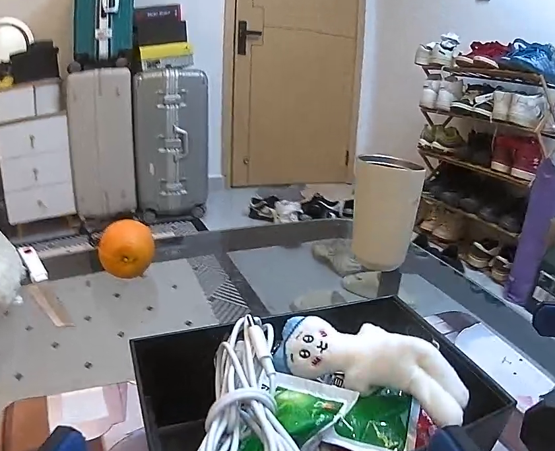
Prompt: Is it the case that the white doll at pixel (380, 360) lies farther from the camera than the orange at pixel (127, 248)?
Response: No

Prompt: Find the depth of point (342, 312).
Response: 25.1 centimetres.

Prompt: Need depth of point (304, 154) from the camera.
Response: I'd say 264.5 centimetres.

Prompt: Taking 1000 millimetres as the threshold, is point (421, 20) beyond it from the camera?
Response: Yes

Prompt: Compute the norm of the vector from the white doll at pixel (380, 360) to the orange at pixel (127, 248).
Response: ~29.9 centimetres

